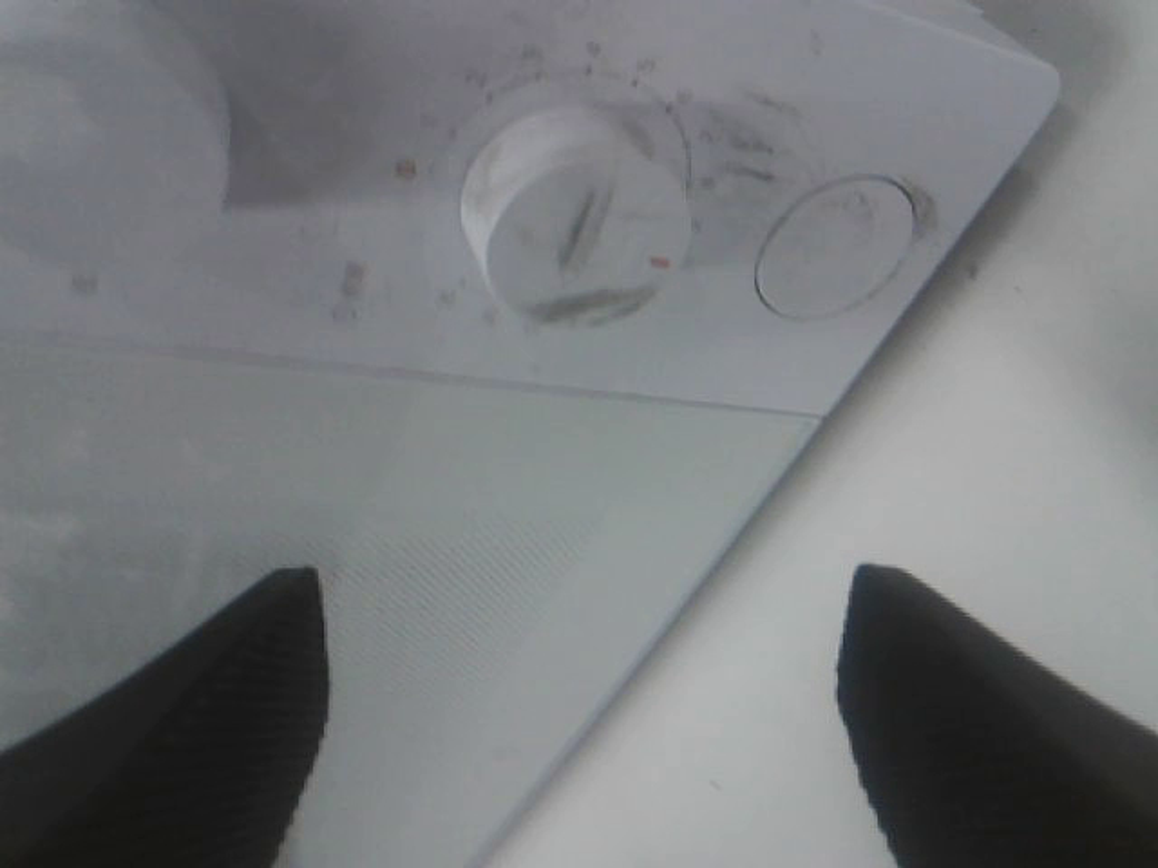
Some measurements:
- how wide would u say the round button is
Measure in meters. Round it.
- 0.03 m
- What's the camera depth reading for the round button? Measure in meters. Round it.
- 0.19 m
